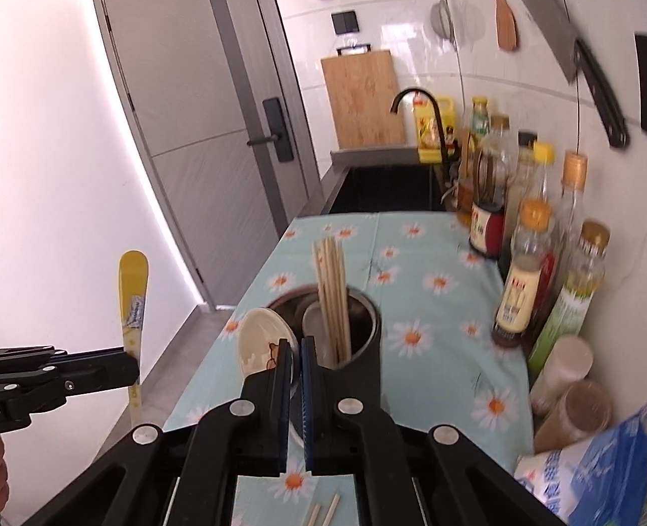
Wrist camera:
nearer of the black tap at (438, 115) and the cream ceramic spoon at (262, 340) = the cream ceramic spoon
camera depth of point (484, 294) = 45.4 centimeters
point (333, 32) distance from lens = 87.8 centimeters
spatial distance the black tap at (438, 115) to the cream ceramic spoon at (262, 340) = 95.3 centimeters
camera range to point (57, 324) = 97.6 centimeters
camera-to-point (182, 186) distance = 144.0 centimeters
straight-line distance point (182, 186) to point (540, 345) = 158.8 centimeters
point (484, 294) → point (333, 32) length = 98.8 centimeters
